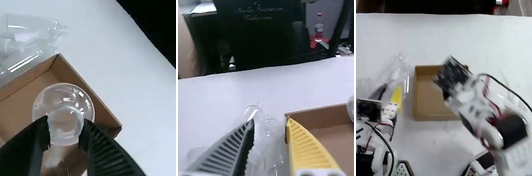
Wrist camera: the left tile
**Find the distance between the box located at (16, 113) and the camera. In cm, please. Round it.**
Estimated at 32 cm.

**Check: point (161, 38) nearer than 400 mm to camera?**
Nope.

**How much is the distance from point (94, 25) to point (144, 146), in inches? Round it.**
Just about 10 in.

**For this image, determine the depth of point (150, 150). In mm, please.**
It's about 389 mm away.

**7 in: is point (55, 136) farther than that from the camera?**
Nope.

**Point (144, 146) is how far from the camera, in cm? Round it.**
Estimated at 39 cm.

